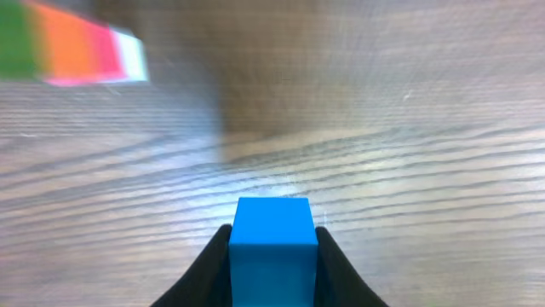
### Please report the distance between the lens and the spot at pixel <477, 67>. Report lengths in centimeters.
~15.4 cm.

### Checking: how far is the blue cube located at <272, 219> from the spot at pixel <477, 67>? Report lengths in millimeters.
~148 mm.

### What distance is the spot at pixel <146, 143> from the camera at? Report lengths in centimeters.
~16.3 cm.

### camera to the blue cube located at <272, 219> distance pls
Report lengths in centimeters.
~9.3 cm.

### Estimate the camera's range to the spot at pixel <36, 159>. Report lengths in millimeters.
~164 mm.

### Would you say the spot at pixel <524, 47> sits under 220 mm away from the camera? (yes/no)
Yes.

